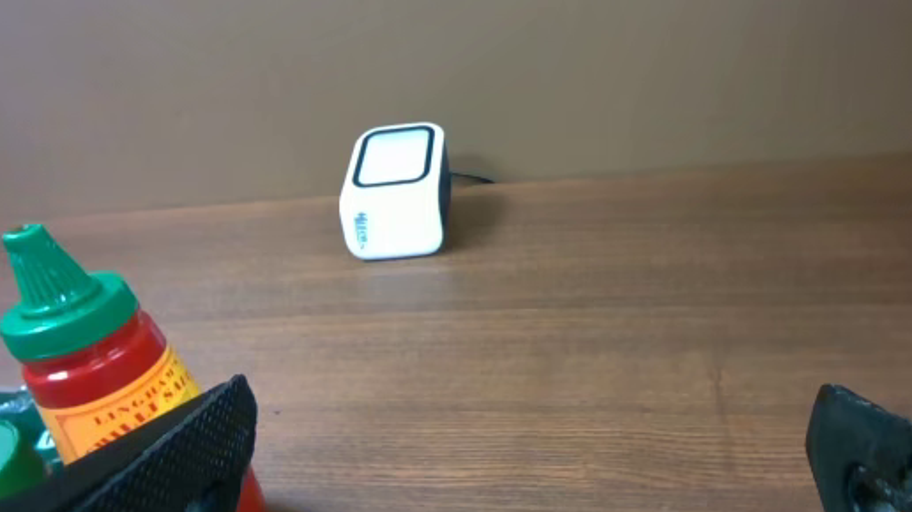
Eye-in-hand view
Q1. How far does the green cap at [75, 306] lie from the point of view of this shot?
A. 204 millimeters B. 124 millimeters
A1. A

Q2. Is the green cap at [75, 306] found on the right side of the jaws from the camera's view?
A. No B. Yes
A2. A

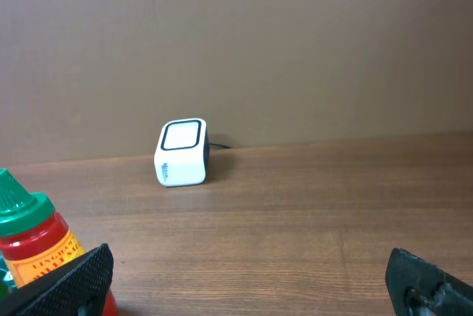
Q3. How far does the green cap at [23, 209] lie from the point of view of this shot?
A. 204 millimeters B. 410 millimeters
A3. A

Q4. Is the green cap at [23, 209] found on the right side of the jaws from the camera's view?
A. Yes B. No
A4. B

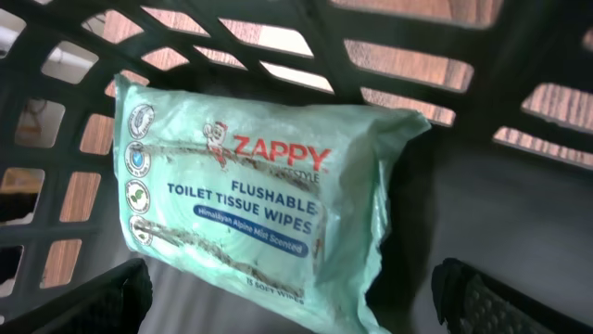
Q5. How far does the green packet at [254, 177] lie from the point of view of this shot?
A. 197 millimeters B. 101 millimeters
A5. B

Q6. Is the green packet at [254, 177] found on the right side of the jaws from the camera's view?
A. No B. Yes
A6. A

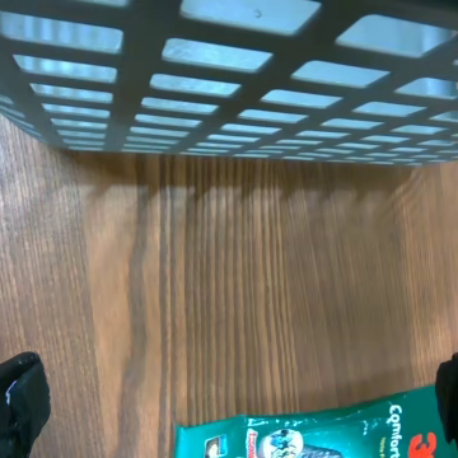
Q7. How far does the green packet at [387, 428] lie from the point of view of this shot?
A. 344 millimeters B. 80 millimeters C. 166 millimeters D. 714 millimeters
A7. A

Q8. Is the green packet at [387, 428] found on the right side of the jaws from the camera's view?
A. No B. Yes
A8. B

